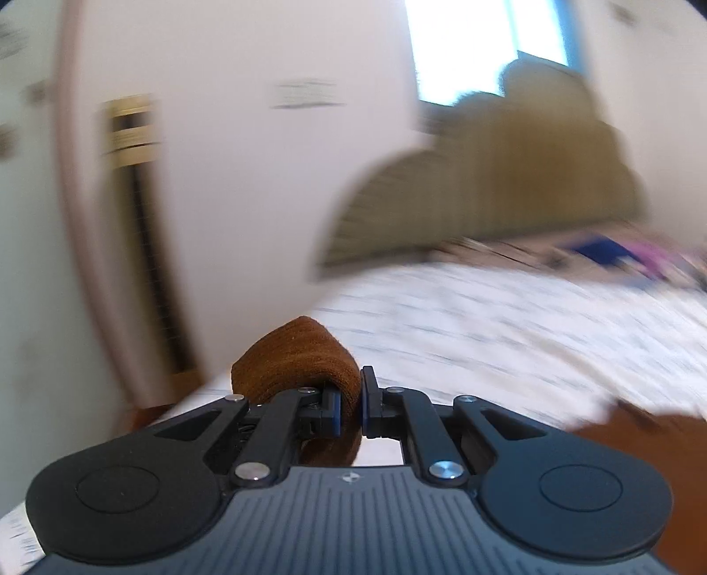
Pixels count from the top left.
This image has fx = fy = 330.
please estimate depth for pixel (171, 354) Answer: Around 72.9 centimeters.
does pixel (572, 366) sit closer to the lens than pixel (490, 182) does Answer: yes
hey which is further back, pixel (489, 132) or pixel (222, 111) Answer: Farther: pixel (489, 132)
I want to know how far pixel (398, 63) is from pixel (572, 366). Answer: Roughly 100.0 centimeters.
